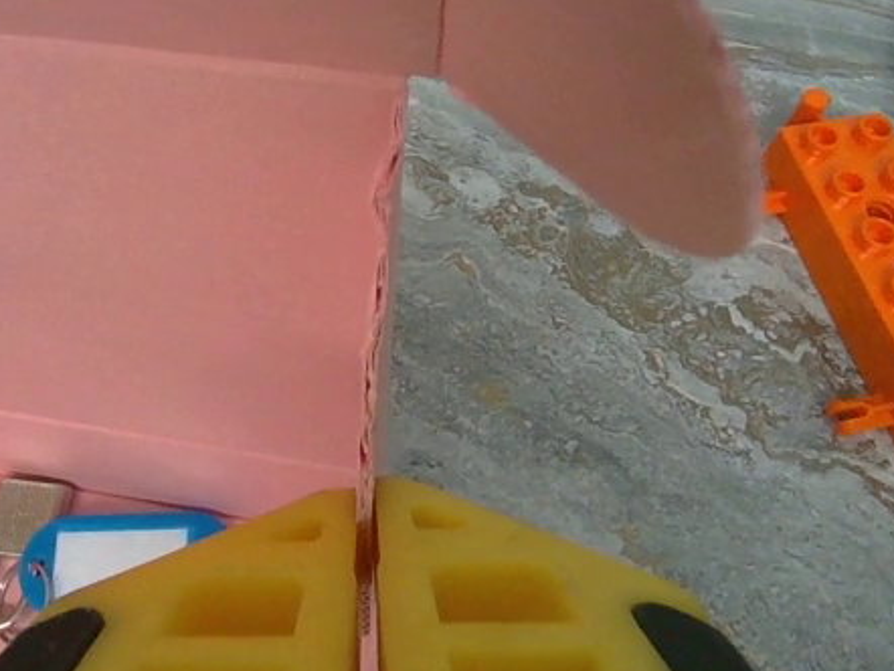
Q1. To narrow the gripper's gap from the blue key tag, is a move to the left or to the right needed?
A1. left

Q2. robot gripper, avoid the blue key tag: which vertical image direction?
A2. up

Q3. is the small metal padlock to the right of the robot's gripper?
A3. no

